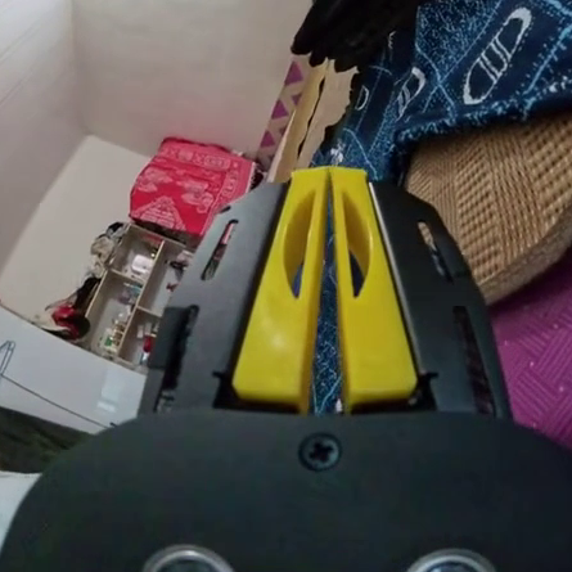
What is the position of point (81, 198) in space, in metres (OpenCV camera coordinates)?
(-2.170, -0.777, 3.438)

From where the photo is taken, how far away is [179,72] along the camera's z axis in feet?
8.438

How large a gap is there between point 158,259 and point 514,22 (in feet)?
11.183

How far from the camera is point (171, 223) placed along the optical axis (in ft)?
10.429

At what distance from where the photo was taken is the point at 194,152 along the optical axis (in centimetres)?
333.7

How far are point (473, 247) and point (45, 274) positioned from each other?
150.60 inches

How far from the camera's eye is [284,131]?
2.887 meters

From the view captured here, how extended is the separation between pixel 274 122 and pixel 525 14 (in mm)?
2868

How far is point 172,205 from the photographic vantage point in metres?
3.208

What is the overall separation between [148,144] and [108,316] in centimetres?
182.8

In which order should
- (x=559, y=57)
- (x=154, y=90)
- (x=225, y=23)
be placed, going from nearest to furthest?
(x=559, y=57) < (x=225, y=23) < (x=154, y=90)

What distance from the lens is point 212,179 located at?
10.774 feet

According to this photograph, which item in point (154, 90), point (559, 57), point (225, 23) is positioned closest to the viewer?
point (559, 57)

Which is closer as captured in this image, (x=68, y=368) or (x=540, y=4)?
(x=540, y=4)

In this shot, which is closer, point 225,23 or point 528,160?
point 528,160

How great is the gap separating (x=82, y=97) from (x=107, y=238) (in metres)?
1.513

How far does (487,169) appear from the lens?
0.891 feet

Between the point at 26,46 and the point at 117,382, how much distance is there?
2653 millimetres

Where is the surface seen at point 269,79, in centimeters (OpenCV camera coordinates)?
(-16.0, -154.0, 242.0)

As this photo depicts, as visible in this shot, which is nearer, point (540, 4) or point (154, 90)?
point (540, 4)

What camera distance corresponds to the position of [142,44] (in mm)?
2370

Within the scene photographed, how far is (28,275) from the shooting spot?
313.2 centimetres

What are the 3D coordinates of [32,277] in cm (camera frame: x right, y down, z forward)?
(-246.3, 7.9, 314.4)
